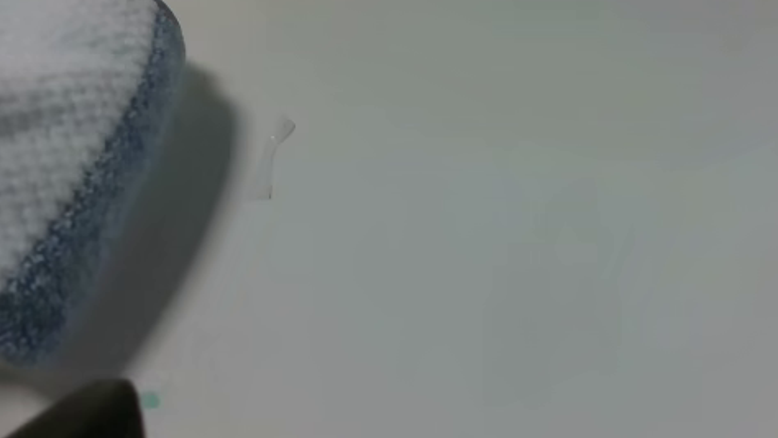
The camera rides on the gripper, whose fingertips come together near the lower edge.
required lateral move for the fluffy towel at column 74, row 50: left
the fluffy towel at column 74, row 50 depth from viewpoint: 0.408 m
